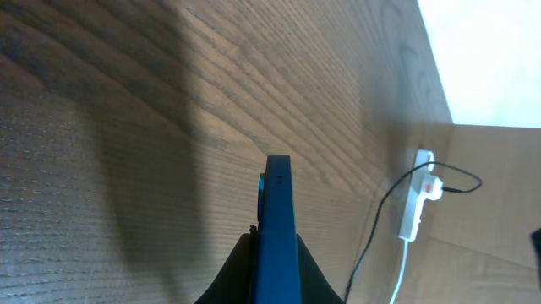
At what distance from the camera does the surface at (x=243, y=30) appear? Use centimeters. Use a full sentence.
From the lens, the surface at (x=243, y=30) is about 19.0 centimeters away.
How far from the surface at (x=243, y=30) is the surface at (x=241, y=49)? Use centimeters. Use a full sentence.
The surface at (x=243, y=30) lies at a distance from the surface at (x=241, y=49) of about 1.3 centimeters.
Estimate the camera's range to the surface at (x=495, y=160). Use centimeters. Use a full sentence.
In camera coordinates, the surface at (x=495, y=160) has a depth of 87.6 centimeters.
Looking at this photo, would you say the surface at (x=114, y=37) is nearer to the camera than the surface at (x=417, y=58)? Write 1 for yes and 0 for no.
1
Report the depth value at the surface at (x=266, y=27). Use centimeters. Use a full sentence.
The range from the camera to the surface at (x=266, y=27) is 20.6 centimeters.
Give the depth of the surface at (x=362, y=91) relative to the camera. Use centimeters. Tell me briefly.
The surface at (x=362, y=91) sits 35.3 centimeters from the camera.
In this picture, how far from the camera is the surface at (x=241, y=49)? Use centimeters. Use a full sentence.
Relative to the camera, the surface at (x=241, y=49) sits at a depth of 19.1 centimeters.
